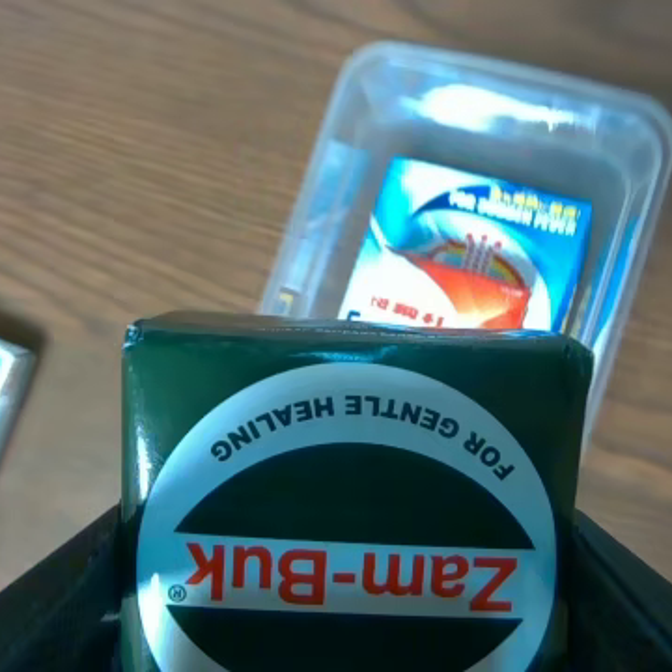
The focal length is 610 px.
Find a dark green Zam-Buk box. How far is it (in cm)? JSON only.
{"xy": [355, 450], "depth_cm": 7.6}
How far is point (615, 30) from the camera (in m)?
0.32
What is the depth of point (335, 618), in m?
0.08
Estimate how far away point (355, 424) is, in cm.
7.6
